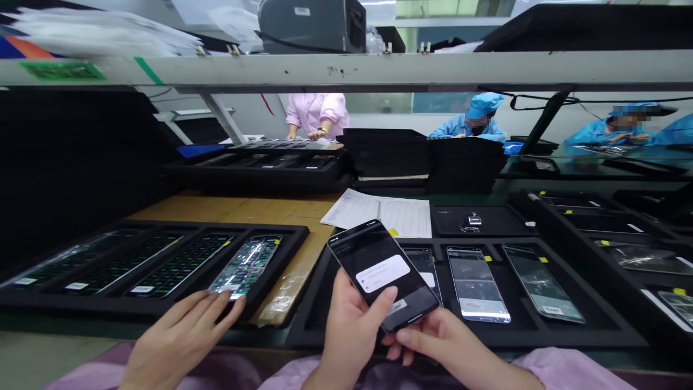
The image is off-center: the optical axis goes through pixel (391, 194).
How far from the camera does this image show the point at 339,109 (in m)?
1.123

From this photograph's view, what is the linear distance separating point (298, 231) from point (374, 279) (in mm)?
279

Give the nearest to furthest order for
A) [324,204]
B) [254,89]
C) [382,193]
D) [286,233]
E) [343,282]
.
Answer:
[343,282] < [286,233] < [324,204] < [382,193] < [254,89]

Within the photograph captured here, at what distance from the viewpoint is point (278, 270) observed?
0.327m

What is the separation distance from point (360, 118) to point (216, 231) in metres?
1.466

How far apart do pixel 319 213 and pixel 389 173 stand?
280 millimetres

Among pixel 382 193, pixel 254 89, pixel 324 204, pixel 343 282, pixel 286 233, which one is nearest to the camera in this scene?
pixel 343 282

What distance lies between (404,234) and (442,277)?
0.520ft

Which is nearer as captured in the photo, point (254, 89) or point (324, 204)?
point (324, 204)

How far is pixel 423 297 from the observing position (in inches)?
8.24

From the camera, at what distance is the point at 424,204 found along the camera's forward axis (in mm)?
578

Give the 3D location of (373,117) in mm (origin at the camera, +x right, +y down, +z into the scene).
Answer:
(-154, -879, 1484)

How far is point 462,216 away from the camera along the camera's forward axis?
0.498 metres

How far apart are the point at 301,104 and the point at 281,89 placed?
459 millimetres

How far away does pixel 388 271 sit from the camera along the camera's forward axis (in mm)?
213

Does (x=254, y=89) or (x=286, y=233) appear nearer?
(x=286, y=233)

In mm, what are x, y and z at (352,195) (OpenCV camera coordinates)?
(-136, 3, 598)

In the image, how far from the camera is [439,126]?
1.433 metres

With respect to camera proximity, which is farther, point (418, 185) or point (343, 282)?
point (418, 185)

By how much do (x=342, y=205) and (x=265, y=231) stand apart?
0.207m

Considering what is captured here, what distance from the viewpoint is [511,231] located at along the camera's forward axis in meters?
0.443

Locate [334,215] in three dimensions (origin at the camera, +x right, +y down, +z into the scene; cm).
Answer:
(-16.2, 7.5, 48.5)

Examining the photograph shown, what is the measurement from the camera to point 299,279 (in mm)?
327
